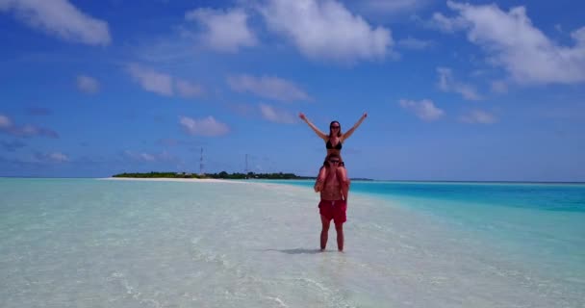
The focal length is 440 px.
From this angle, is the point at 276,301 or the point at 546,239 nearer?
the point at 276,301

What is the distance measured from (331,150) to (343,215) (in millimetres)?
1057

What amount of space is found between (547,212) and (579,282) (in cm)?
1705

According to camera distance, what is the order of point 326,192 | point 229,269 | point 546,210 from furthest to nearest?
1. point 546,210
2. point 326,192
3. point 229,269

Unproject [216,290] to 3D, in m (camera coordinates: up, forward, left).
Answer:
(-1.50, 4.83, 0.83)

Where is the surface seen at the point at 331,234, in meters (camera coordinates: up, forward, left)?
(-1.75, 9.53, -0.85)

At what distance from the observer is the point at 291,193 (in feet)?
102

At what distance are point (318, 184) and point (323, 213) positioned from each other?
0.52 meters

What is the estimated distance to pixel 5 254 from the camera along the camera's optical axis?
265 inches

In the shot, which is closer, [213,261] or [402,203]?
[213,261]

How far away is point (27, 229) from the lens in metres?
9.34

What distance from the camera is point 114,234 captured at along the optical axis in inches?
348

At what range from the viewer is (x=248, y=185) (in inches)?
2233

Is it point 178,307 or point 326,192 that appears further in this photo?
point 326,192

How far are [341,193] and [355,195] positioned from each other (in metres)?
26.2

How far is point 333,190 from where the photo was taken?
7.06 m

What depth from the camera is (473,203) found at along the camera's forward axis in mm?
28172

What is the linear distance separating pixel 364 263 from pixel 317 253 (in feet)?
2.98

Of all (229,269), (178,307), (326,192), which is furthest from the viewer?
(326,192)

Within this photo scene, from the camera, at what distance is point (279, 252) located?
23.6 feet

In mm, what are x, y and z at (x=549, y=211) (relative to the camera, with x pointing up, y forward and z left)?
(-2826, 21578, -12706)

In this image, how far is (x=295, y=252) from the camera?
7.23 meters

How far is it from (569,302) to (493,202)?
88.5ft
